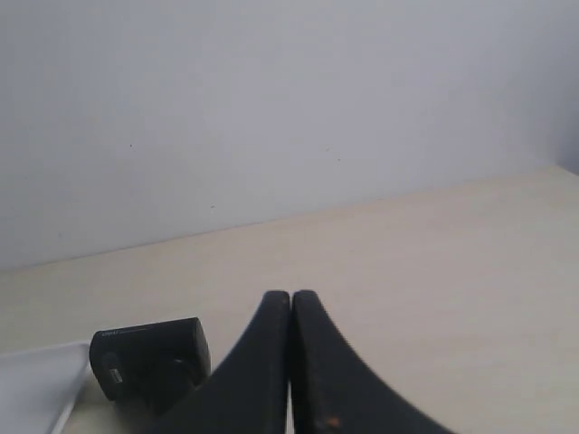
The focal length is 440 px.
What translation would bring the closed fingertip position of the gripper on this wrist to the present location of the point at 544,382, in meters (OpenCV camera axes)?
(0.193, 0.106, 0.218)

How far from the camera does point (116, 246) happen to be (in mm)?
725

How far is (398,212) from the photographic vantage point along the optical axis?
2.112ft

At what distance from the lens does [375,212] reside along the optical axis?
66.2 cm

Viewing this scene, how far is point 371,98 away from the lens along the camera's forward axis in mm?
625

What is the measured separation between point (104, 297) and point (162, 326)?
24.3 cm

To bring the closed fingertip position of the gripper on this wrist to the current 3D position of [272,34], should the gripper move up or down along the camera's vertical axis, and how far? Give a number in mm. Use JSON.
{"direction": "up", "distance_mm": 247}

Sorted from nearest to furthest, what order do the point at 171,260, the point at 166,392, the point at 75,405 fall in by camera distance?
the point at 166,392
the point at 75,405
the point at 171,260

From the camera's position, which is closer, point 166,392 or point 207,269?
point 166,392

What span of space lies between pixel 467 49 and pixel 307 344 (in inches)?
23.85

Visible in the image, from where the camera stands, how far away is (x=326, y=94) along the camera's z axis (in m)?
0.623

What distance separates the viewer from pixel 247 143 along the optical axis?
0.653 meters

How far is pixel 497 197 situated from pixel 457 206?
5.7 centimetres

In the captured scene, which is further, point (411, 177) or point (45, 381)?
point (411, 177)

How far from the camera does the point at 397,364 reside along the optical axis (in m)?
0.384

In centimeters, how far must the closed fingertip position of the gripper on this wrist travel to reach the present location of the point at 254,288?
42.6

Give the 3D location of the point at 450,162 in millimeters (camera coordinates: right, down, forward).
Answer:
(244, -55, 671)

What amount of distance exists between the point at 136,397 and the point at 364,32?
0.495m

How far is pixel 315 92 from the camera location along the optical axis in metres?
0.621

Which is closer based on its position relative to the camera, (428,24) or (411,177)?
(428,24)

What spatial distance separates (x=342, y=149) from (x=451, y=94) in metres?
0.168

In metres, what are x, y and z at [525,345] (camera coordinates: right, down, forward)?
(0.197, 0.122, 0.375)

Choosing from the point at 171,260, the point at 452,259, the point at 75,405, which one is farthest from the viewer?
the point at 171,260

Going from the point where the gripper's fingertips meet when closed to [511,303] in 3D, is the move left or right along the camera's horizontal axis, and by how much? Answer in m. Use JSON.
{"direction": "right", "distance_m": 0.211}

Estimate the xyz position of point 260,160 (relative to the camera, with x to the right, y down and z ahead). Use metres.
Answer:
(-0.042, -0.058, 0.665)

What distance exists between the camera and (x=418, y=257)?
528 millimetres

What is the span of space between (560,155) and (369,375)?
2.349ft
